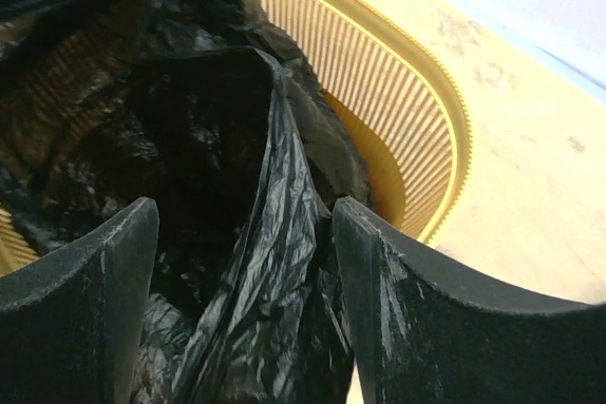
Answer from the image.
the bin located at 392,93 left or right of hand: right
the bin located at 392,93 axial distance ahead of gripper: 14cm
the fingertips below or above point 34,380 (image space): above
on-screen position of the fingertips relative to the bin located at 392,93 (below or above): below
